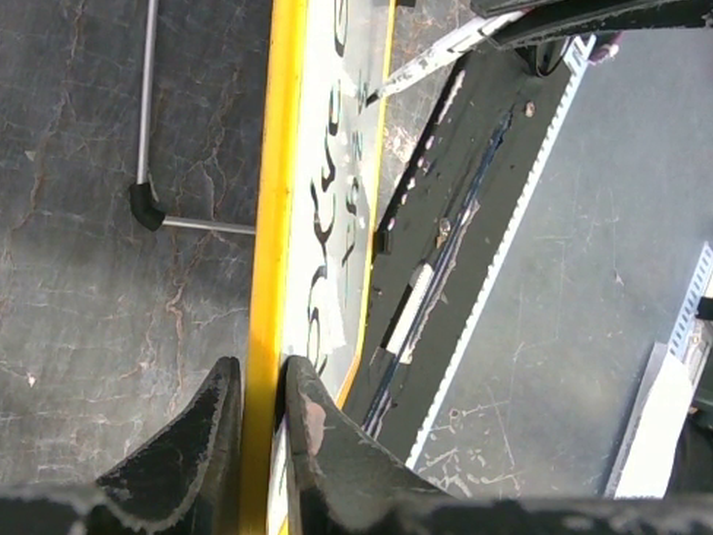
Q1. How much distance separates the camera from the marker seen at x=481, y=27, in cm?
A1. 24.4

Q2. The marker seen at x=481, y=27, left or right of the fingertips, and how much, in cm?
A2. right by 8.5

